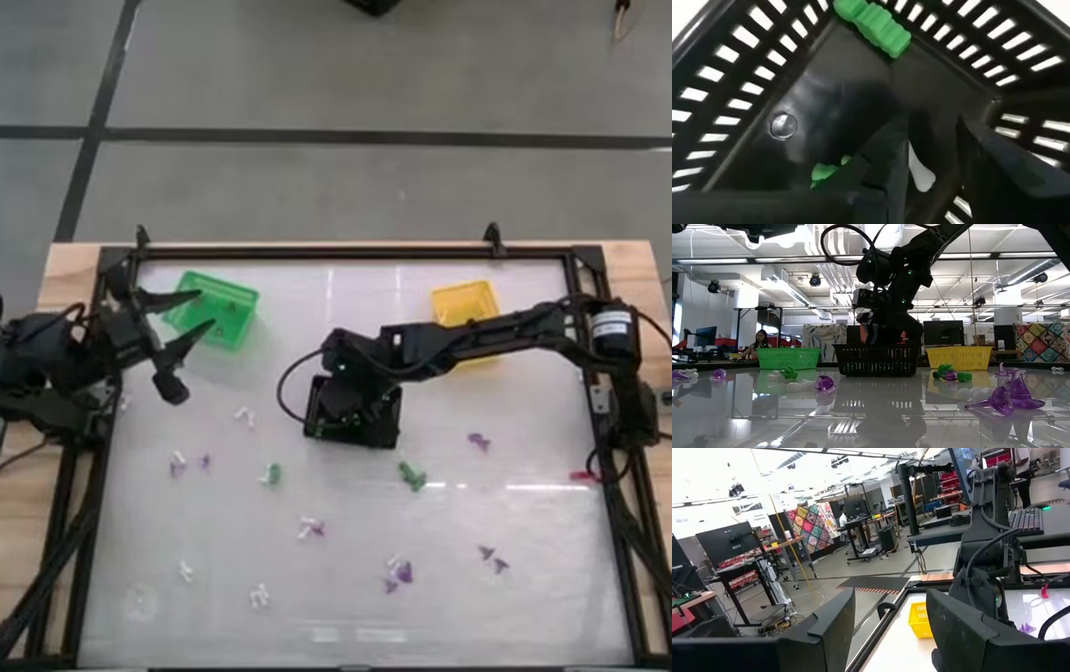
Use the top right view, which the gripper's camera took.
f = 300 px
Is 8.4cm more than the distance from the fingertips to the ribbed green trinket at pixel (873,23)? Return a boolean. True
